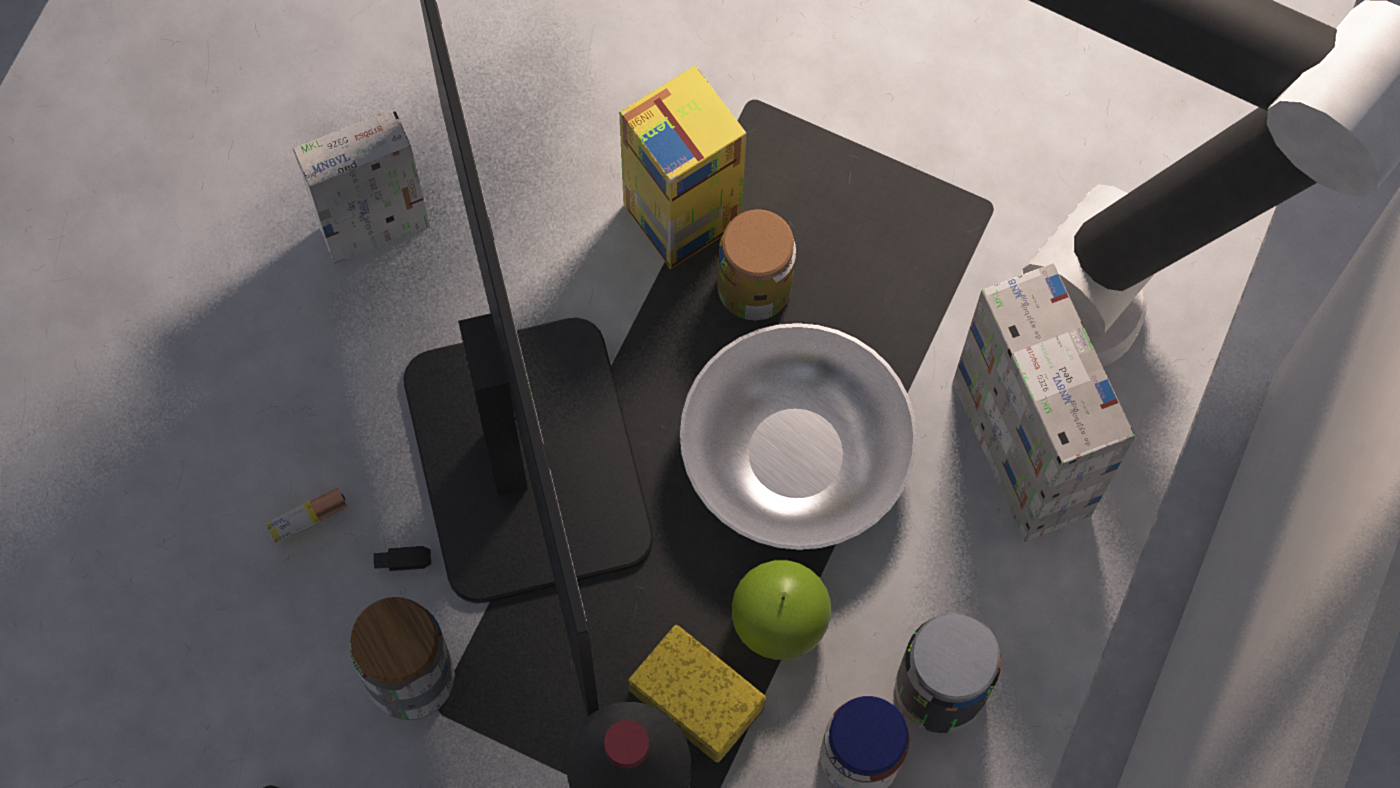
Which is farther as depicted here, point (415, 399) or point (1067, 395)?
point (415, 399)

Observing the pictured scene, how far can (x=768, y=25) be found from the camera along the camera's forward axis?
2.293 metres

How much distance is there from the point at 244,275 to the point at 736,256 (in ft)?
1.394

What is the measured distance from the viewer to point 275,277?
221.4 cm

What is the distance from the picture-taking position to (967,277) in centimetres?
222.0

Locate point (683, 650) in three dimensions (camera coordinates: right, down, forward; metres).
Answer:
(-0.013, 0.202, 2.074)

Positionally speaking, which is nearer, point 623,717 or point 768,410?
point 623,717

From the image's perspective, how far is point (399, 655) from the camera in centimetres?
197.1

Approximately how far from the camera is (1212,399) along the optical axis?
3182mm

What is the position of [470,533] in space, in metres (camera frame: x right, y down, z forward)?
(-0.186, 0.113, 2.134)

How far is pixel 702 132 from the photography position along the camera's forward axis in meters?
2.052

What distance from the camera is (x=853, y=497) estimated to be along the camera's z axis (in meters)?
2.146

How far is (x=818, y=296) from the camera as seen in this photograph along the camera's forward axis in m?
2.213

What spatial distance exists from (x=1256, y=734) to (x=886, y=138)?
0.594 m

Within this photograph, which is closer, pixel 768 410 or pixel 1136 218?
pixel 1136 218

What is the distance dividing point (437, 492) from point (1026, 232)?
54.4 cm

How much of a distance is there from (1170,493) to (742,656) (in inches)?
45.69

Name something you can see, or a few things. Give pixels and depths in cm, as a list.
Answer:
- sponge [697,693]: 206.3 cm
